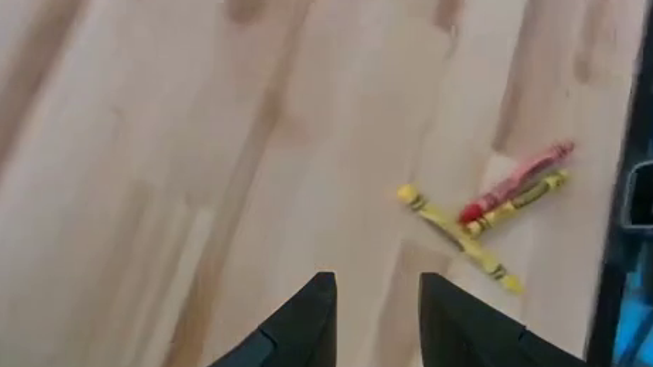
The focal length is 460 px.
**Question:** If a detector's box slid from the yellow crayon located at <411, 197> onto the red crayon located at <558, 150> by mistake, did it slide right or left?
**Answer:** Right.

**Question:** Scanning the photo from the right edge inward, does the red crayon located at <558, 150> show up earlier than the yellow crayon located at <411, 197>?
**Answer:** Yes.

